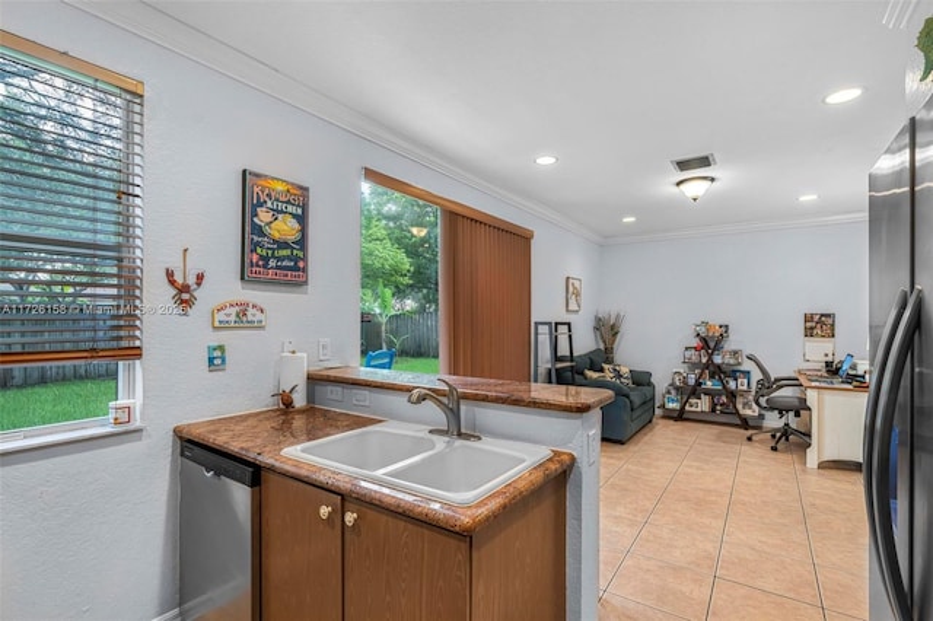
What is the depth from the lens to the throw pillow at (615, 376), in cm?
551.6
